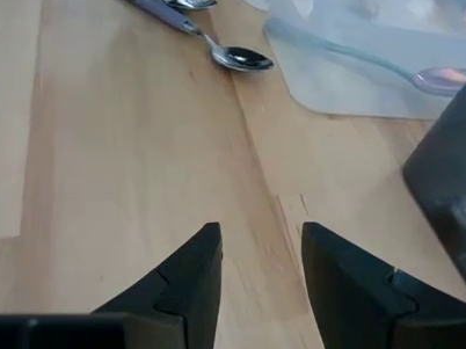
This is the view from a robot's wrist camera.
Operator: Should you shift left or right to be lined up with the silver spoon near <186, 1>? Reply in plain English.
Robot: It's left for the silver spoon near <186, 1>.
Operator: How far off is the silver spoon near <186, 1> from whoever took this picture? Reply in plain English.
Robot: Depth: 0.322 m.
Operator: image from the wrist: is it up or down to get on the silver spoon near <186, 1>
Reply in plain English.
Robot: Go up to aim at the silver spoon near <186, 1>.
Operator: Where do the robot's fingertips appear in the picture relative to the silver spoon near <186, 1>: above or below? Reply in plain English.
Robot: The robot's fingertips appear below the silver spoon near <186, 1> in the picture.
